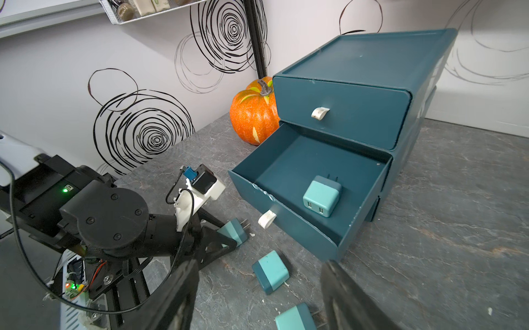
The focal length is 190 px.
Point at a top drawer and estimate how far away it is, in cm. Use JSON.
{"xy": [364, 117], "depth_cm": 22.6}
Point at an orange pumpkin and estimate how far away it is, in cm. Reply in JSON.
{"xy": [254, 117], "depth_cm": 47.3}
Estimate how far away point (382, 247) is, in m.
0.29
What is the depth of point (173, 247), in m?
0.27
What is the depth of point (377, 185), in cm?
22.8
